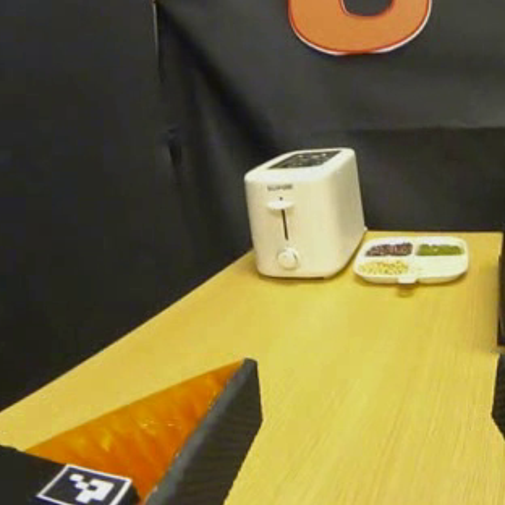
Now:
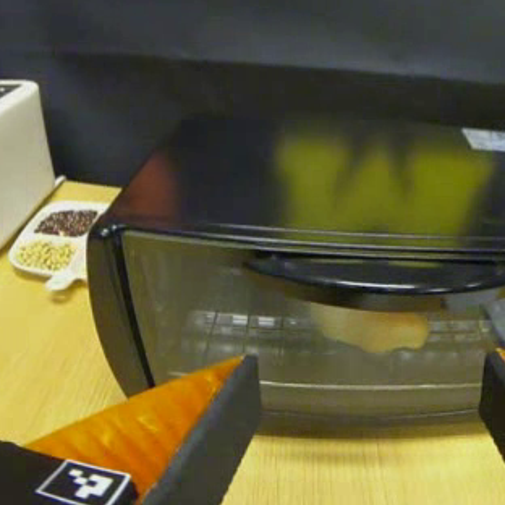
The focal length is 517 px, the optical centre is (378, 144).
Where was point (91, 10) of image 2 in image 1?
[379, 92]
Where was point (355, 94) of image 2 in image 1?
out of view
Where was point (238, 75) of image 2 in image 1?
out of view
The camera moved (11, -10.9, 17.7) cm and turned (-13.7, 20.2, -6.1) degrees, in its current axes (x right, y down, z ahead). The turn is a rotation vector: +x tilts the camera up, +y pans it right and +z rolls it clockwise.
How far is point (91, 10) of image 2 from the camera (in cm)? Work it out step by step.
In image 1: (379, 92)
Lens distortion: too large to triangulate
Depth ≈ 58.2 cm
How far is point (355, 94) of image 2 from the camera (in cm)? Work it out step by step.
In image 1: out of view, so can't triangulate
Depth ≈ 67.1 cm
